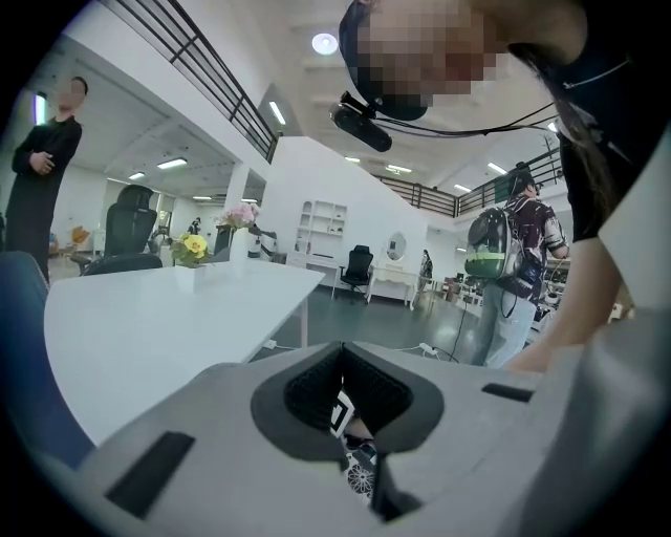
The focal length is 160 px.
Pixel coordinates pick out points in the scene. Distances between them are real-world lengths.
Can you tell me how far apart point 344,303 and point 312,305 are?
63.2 cm

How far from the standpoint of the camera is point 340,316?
7.176ft

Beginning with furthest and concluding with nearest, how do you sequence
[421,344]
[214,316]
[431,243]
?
[431,243] > [421,344] > [214,316]

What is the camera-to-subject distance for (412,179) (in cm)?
678.6

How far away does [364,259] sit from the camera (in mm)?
3159

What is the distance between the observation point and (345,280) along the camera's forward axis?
2.845m

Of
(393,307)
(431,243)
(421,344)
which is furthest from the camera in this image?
(431,243)

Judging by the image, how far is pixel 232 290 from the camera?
1.397 ft

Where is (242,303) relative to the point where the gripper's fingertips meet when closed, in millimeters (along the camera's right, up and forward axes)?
(-246, -38, 244)

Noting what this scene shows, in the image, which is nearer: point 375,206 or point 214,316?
point 214,316

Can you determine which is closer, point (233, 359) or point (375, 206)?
point (233, 359)

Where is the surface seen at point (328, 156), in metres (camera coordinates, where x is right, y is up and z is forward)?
(-0.217, 2.476, 3.128)

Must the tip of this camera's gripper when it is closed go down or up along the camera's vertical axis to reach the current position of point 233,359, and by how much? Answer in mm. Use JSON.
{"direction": "down", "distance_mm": 71}

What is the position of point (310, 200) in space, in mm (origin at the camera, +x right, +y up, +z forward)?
(-563, 1358, 3079)

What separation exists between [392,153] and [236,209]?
7.738 meters

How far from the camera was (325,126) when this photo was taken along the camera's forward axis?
4.985 metres

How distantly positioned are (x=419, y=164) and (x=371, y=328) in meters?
7.729

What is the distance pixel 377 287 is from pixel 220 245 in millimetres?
3106

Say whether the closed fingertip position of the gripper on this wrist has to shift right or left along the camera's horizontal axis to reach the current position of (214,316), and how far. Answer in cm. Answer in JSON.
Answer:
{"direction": "left", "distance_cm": 25.4}

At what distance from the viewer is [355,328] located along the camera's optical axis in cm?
187.2

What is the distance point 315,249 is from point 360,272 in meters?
1.049

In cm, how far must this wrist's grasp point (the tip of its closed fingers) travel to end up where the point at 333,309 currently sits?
236.3

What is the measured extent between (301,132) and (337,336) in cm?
610.1

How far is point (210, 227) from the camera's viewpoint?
18.224 feet

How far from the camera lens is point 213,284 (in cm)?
42.3

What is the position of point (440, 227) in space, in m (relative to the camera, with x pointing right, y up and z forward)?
(3.305, 1.286, 4.506)
